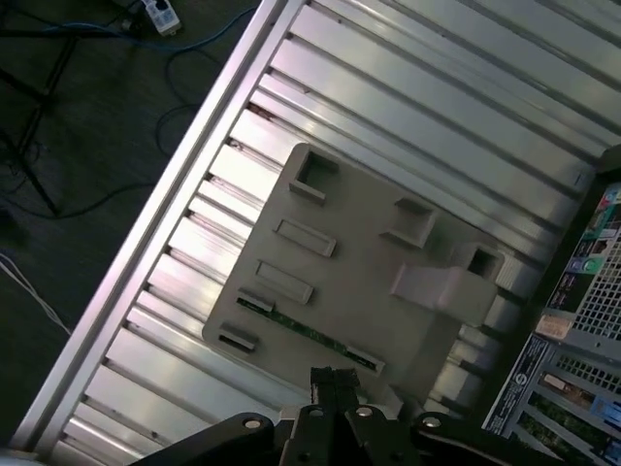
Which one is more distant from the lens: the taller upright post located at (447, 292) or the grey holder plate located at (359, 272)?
the grey holder plate

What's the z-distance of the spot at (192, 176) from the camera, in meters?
0.366 m

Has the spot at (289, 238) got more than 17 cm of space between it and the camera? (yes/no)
yes

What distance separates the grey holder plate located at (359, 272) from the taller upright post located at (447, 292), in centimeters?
13.9 cm

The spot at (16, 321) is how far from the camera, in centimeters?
116.5 cm

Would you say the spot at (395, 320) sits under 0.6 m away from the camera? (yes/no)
yes

